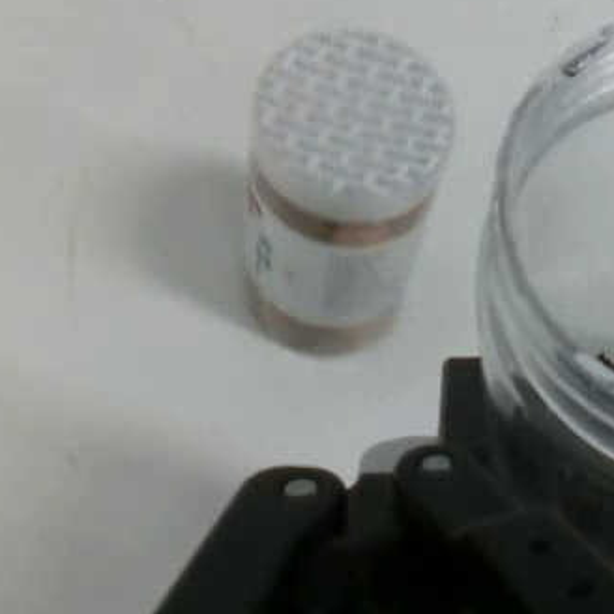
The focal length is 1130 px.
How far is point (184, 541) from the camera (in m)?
0.402
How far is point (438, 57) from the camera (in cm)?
52.4
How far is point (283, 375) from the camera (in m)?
0.438
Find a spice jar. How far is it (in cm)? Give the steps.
Pixel: (352, 113)
Endpoints: (247, 184), (430, 198)
Span in the image = √((430 − 247)² + (198 − 184)²) = 184 px
Real span ≈ 6.0 cm
Distance = focal length × real span ÷ span in the image = 1130 × 6.0 ÷ 184 = 36.8 cm
